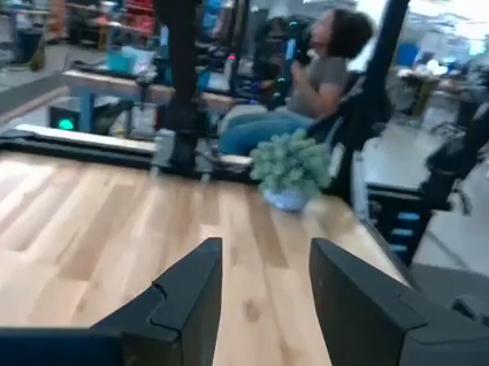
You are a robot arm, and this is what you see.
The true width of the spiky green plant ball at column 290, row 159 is 13.6 centimeters.
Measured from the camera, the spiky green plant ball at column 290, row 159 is 66.7 centimeters away.
